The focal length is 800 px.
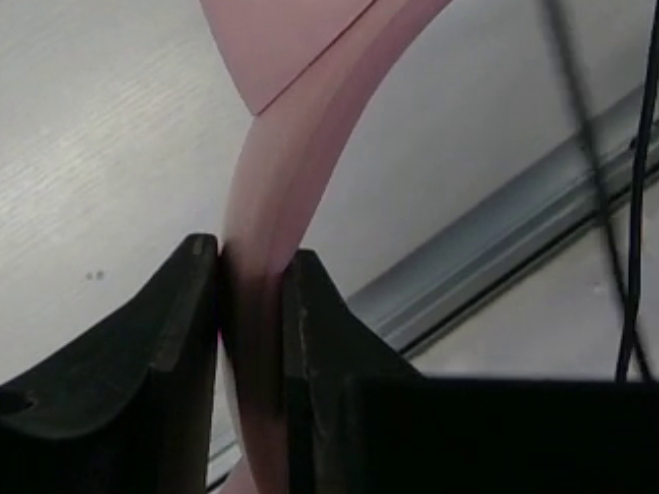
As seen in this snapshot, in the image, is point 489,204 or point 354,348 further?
point 489,204

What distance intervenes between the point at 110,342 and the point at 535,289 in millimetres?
332

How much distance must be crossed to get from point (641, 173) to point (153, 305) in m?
0.345

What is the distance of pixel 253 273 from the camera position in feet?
0.424

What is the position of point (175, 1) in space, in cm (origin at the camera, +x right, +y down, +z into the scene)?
(-7.4, -11.8, 37.1)

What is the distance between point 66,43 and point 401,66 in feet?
0.534

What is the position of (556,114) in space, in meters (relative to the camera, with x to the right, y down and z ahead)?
(0.112, -0.066, 0.398)

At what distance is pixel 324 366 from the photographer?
90 millimetres

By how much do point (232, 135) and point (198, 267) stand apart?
10.35 inches

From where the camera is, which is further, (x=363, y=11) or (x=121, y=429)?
(x=363, y=11)

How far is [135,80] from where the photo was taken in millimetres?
376

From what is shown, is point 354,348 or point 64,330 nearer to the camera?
point 354,348

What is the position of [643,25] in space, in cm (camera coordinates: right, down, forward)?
(15.5, -11.0, 39.4)

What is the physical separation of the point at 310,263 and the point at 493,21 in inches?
11.42

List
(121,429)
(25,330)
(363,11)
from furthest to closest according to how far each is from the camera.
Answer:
(25,330)
(363,11)
(121,429)

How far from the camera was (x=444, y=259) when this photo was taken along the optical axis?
40.6 centimetres

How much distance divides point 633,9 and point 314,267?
0.326 m

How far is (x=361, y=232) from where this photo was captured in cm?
39.9

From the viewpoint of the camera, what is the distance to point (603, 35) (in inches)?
15.48

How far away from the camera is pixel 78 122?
0.377 meters

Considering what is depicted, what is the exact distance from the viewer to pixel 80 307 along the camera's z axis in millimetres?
393

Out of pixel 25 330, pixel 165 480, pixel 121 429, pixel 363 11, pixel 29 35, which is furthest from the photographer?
pixel 25 330

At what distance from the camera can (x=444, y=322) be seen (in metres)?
0.410
